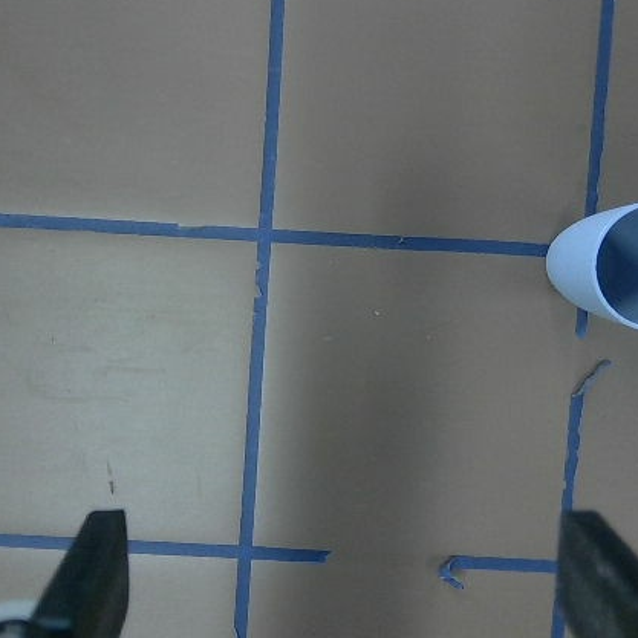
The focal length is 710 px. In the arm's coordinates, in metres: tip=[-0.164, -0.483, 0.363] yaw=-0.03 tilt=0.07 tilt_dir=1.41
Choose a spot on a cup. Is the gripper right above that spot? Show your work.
Cup: pixel (620, 270)
Where the gripper would land: (295, 332)
Gap right in the picture ≈ 0.240 m
Gap up in the picture ≈ 0.045 m
Picture right, in the arm's axes = (cos(yaw), sin(yaw)) = (cos(-0.03), sin(-0.03)) = (1.000, -0.030)
Picture up, in the arm's axes = (-sin(yaw), cos(yaw)) = (0.030, 1.000)
Move = gap right · picture right + gap up · picture up = 0.240 · (1.000, -0.030) + 0.045 · (0.030, 1.000) = (0.241, 0.038) m
Target = tip + move = (-0.164, -0.483) + (0.241, 0.038) = (0.077, -0.445) m
Length of the move = √(0.241² + 0.038²) = 0.244 m
Lined up (within 0.02 m)? 0.244 ≥ 0.02, so no
